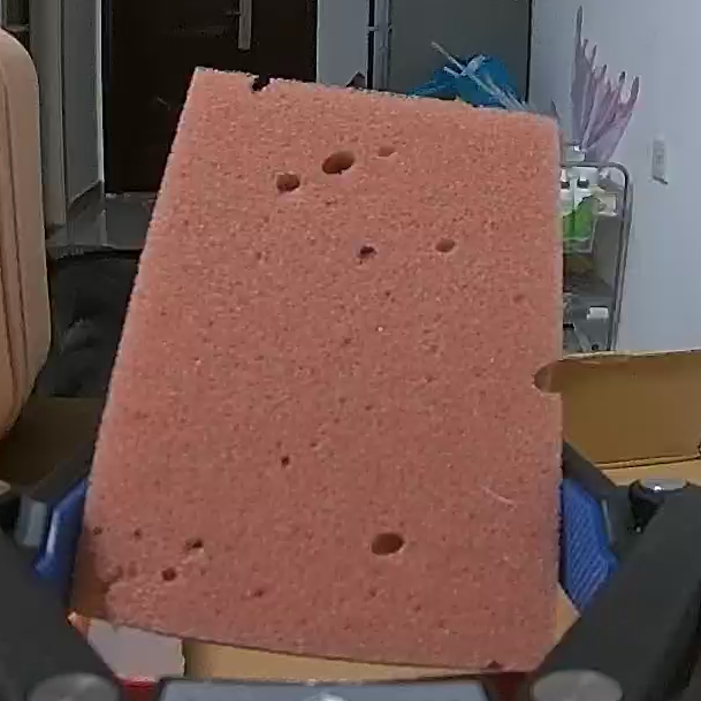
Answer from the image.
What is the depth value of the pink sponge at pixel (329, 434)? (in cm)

About 12.1 cm.

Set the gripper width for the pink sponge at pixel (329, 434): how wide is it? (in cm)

About 6.6 cm.

